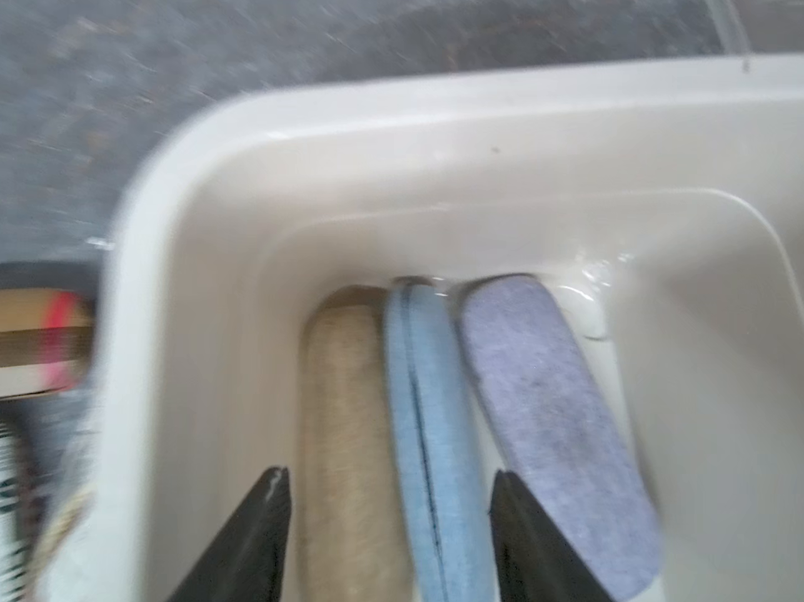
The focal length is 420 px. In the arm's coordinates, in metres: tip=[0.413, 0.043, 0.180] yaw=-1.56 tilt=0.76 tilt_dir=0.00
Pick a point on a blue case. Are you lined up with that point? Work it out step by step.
Blue case: pixel (444, 500)
Where the gripper would land, going straight down: (395, 436)
Gap right in the image ≈ 0.022 m
Gap up in the image ≈ -0.024 m
Image right, in the arm's axes = (cos(yaw), sin(yaw)) = (cos(-1.56), sin(-1.56)) = (0.011, -1.000)
Image up, in the arm's axes = (-sin(yaw), cos(yaw)) = (1.000, 0.011)
Move = gap right × image right + gap up × image up = 0.022 × (0.011, -1.000) + (-0.024) × (1.000, 0.011) = (-0.024, -0.022) m
Goal = tip + move = (0.413, 0.043) + (-0.024, -0.022) = (0.389, 0.021) m
Length of the move = √((-0.024)² + (-0.022)²) = 0.033 m
Lined up (within 0.02 m)? 0.033 ≥ 0.02, so no
